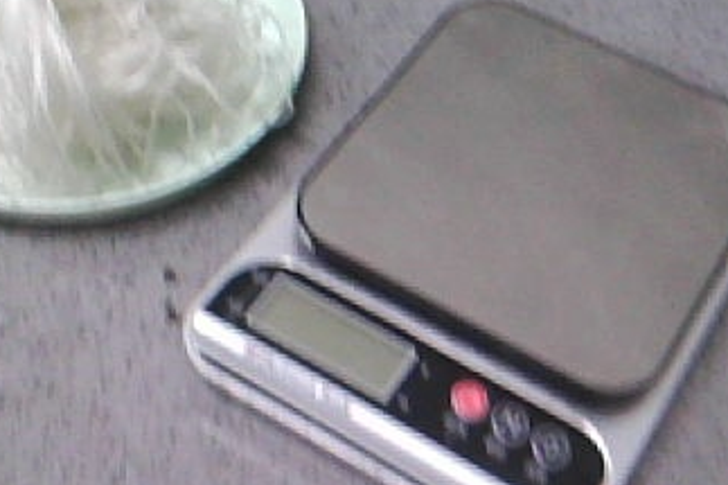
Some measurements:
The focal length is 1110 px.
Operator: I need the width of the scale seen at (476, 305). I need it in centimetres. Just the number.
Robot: 14.2
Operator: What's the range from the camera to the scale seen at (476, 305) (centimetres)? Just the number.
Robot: 36.0
